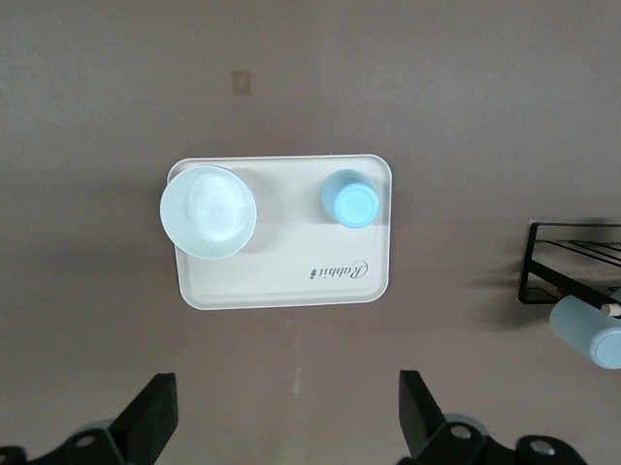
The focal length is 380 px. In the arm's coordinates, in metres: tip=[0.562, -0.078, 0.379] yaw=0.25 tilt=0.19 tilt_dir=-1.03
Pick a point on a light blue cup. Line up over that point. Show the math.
Light blue cup: pixel (350, 201)
Spot straight below the gripper: (290, 207)
Gap right in the picture ≈ 0.071 m
Gap up in the picture ≈ 0.026 m
Picture right, in the arm's axes = (cos(yaw), sin(yaw)) = (cos(0.25), sin(0.25)) = (0.969, 0.247)
Picture up, in the arm's axes = (-sin(yaw), cos(yaw)) = (-0.247, 0.969)
Move = gap right · picture right + gap up · picture up = 0.071 · (0.969, 0.247) + 0.026 · (-0.247, 0.969) = (0.062, 0.043) m
Goal = tip + move = (0.562, -0.078) + (0.062, 0.043) = (0.624, -0.035) m
Length of the move = √(0.062² + 0.043²) = 0.075 m
Already lined up (within 0.02 m)? 0.075 ≥ 0.02, so no
